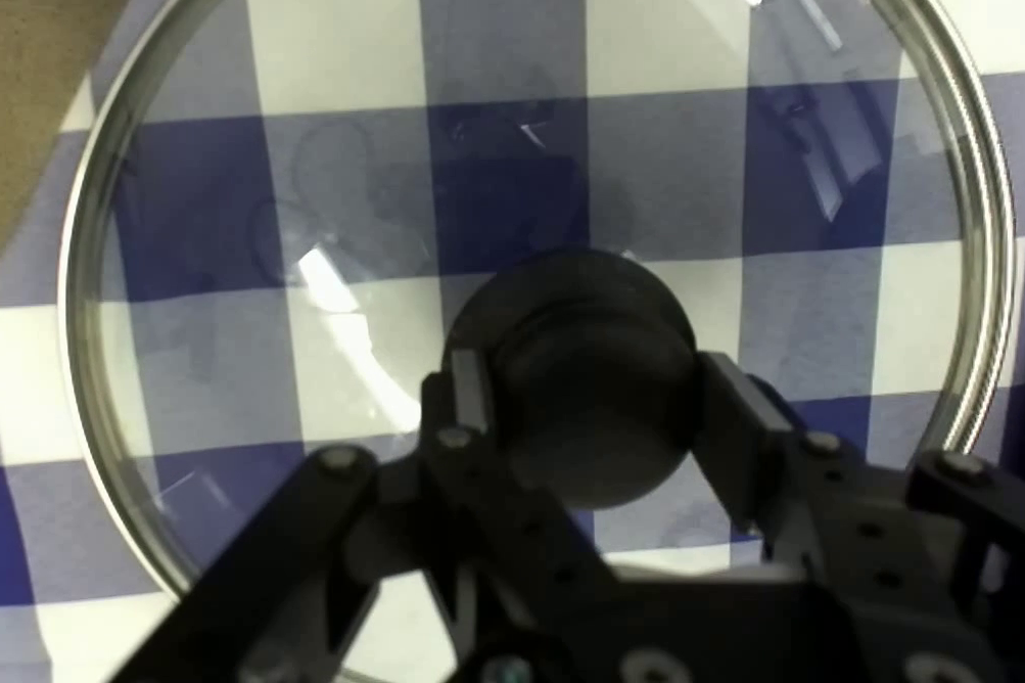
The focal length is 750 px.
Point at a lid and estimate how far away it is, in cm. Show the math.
Position in the image: (400, 117)
Edge pixels: (62, 296), (993, 129)
Apparent size = √((993 - 62)² + (296 - 129)²) = 946 px
True size ≈ 24.0 cm
Distance from the camera = focal length × true size / apparent size = 750 × 24.0 / 946 = 19.0 cm
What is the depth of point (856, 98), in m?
0.192
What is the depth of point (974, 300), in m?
0.206
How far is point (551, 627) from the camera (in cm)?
7.9
